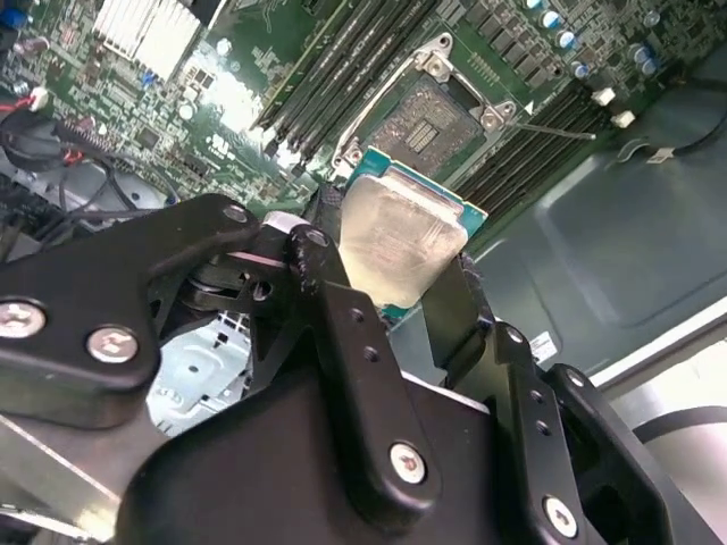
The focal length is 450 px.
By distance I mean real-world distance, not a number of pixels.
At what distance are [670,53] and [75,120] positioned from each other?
356 mm

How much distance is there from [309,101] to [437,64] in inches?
3.03

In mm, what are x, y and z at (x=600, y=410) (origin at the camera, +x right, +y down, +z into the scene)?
(55, 32, 103)

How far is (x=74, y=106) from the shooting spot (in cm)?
27.4

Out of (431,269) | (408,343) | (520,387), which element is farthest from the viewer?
(408,343)

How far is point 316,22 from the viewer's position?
0.246 m

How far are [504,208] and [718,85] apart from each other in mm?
128

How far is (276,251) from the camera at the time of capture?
0.366 ft

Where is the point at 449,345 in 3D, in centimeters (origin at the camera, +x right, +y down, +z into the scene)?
(2.6, 2.2, 13.2)

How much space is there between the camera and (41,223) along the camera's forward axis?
0.250 meters

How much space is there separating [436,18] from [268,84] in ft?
0.334

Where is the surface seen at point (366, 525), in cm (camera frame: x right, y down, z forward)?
(0.1, 3.4, 5.9)

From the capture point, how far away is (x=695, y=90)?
24.5 centimetres

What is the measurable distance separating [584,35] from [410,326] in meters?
0.218

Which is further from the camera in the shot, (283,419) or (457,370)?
(457,370)

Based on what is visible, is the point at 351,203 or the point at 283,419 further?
the point at 351,203

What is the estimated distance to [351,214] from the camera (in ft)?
0.461

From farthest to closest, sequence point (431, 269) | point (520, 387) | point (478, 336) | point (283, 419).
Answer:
point (431, 269) → point (478, 336) → point (520, 387) → point (283, 419)

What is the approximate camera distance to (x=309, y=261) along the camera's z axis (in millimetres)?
102

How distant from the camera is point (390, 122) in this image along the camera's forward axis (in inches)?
10.74

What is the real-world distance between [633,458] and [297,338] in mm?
73

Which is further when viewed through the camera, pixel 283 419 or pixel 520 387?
pixel 520 387

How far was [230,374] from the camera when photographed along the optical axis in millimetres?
290
